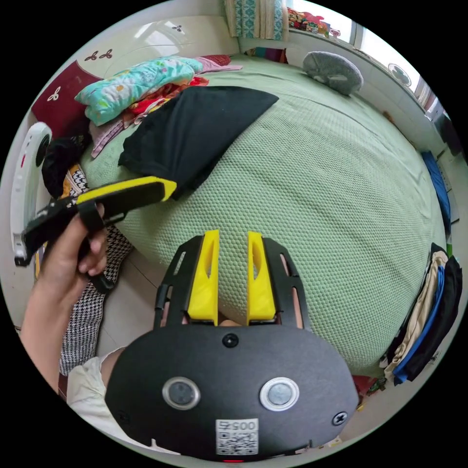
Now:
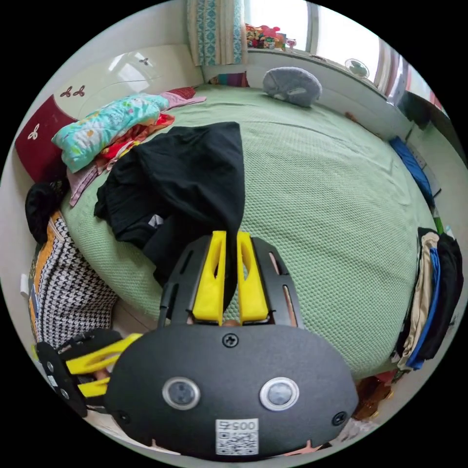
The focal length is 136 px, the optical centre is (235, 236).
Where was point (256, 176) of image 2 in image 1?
[292, 145]
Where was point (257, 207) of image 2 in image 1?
[291, 174]
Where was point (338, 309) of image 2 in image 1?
[350, 291]
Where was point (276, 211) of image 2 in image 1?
[308, 182]
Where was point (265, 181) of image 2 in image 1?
[301, 152]
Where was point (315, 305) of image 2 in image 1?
[331, 281]
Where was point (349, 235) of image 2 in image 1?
[372, 224]
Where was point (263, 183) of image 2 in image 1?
[299, 153]
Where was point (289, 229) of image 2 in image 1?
[319, 202]
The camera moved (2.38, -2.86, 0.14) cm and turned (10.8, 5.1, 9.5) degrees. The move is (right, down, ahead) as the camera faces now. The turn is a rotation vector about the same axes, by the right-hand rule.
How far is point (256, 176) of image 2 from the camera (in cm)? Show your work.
In image 1: (292, 145)
Lens distortion: too large to triangulate
Depth by eye ≈ 27.4 cm
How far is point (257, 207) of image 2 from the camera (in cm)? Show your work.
In image 1: (291, 174)
Lens distortion: too large to triangulate
Depth by eye ≈ 24.7 cm
